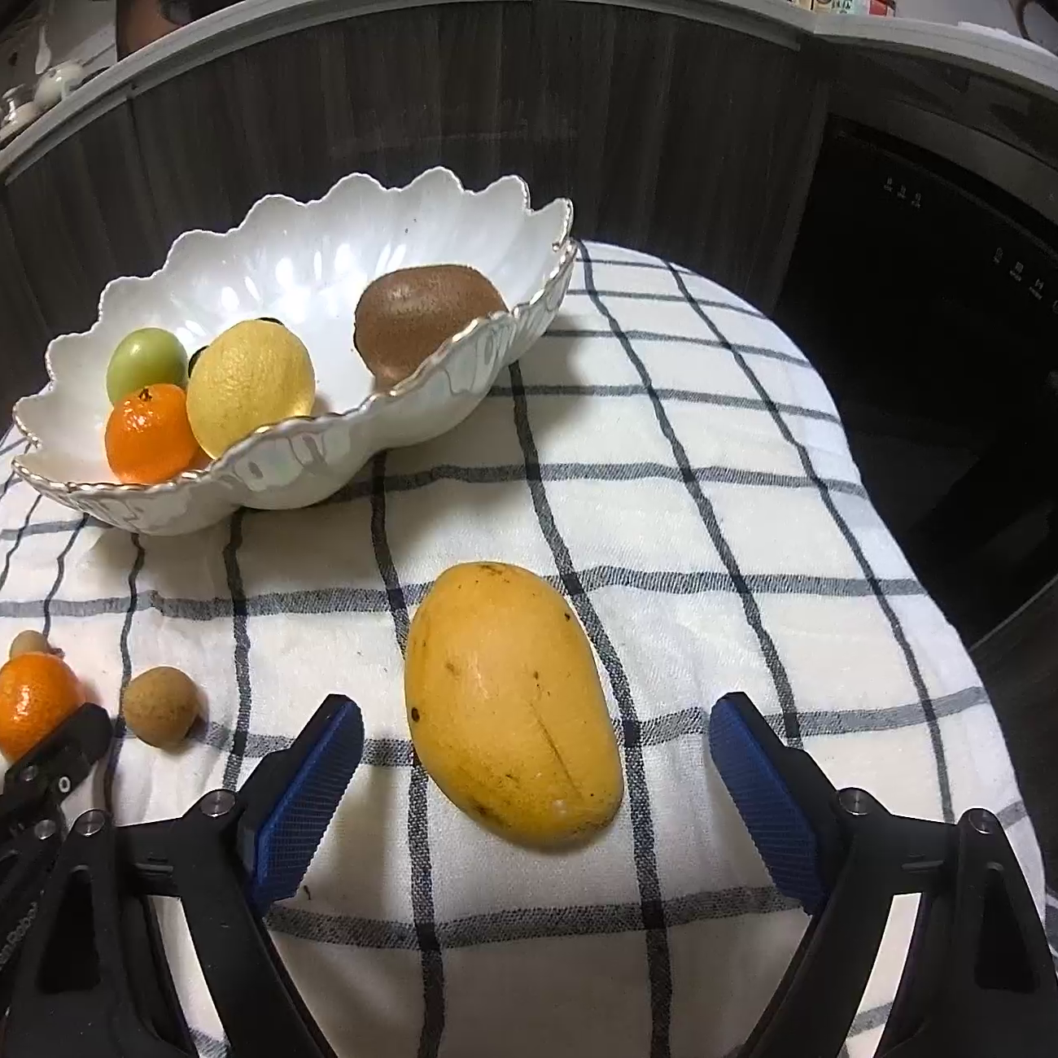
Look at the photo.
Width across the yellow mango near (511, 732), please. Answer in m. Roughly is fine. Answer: about 0.05 metres
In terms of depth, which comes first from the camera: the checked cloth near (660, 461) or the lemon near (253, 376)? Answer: the lemon
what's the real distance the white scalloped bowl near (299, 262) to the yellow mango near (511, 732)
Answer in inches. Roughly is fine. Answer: about 13 inches
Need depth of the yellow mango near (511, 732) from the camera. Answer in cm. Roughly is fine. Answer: about 11 centimetres
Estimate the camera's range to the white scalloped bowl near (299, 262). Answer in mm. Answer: about 265 millimetres
